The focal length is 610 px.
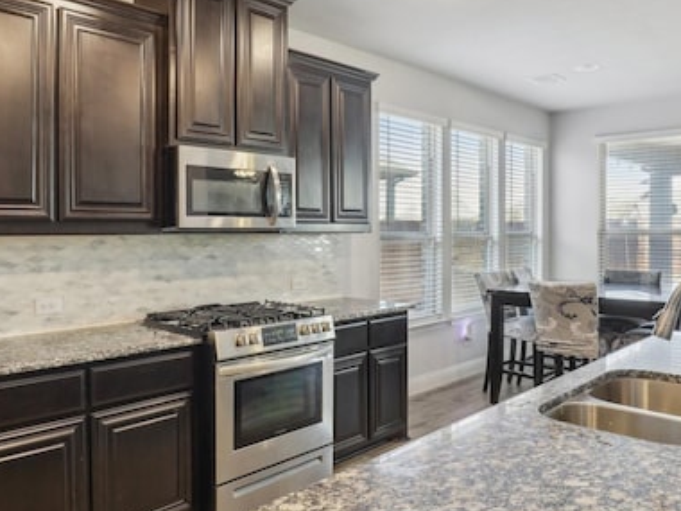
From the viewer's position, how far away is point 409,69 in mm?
4886

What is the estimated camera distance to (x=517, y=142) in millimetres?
6184

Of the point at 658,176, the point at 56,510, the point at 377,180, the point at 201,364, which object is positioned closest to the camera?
the point at 56,510

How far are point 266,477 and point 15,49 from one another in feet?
7.21

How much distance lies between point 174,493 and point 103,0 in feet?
7.22

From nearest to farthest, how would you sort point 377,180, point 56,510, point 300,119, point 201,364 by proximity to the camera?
point 56,510 → point 201,364 → point 300,119 → point 377,180

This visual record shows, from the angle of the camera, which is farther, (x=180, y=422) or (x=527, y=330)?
(x=527, y=330)

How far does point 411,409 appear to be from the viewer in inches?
184

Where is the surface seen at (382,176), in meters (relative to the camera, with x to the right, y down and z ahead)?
(0.32, -0.61, 4.66)

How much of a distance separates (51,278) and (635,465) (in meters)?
2.53

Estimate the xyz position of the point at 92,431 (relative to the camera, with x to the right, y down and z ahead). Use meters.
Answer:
(-0.98, 0.69, 2.43)

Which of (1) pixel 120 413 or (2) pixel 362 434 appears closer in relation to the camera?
(1) pixel 120 413

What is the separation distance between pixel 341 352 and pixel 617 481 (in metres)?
2.32

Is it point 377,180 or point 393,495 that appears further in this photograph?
point 377,180

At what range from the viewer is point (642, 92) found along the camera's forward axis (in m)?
5.72

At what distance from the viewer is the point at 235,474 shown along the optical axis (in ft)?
9.30

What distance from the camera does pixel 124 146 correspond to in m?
2.74

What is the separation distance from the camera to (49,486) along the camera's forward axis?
2327 mm

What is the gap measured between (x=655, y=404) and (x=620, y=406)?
0.76ft

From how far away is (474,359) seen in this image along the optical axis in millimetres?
5756

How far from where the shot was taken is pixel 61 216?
2553 millimetres

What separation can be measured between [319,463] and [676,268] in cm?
439

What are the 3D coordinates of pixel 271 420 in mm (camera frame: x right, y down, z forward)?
(-334, 790, 2980)
